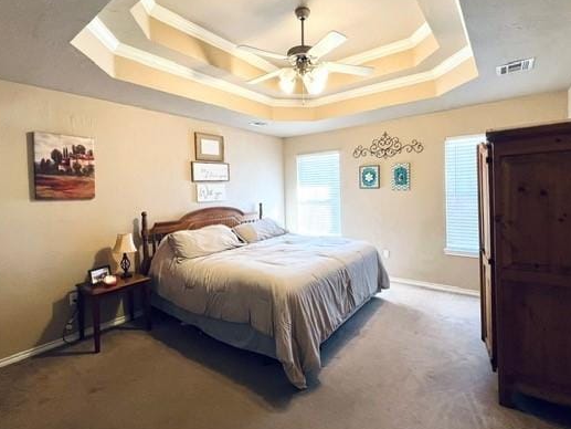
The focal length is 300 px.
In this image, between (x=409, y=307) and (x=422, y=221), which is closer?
(x=409, y=307)

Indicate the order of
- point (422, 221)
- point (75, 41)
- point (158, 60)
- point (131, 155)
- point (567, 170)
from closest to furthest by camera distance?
point (567, 170) < point (75, 41) < point (158, 60) < point (131, 155) < point (422, 221)

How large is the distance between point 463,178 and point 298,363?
3.21 m

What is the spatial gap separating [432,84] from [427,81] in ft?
0.22

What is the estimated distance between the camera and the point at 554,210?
67.9 inches

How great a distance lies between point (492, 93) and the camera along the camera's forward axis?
326 centimetres

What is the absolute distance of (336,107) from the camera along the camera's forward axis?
166 inches

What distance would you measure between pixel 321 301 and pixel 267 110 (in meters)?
2.89

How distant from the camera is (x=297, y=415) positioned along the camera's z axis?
1.99m

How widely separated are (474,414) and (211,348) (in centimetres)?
209

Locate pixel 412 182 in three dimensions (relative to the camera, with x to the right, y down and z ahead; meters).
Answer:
(1.85, -0.47, 4.29)

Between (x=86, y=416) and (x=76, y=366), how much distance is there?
0.75 metres

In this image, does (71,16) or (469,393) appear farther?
(469,393)

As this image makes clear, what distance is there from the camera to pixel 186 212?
4070 millimetres

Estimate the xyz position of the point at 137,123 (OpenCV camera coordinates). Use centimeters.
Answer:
(-174, -109, 352)

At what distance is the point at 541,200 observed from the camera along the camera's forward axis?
1.76 m

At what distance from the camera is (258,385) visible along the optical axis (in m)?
2.30

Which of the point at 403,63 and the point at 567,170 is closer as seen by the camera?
the point at 567,170

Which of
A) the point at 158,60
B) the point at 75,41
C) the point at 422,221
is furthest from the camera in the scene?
the point at 422,221

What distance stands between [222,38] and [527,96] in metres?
3.52

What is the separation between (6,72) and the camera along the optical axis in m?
2.42

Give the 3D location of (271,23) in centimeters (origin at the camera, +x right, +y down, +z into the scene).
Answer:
(-13, -177, 268)

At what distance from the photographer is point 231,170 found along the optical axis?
4.66 m
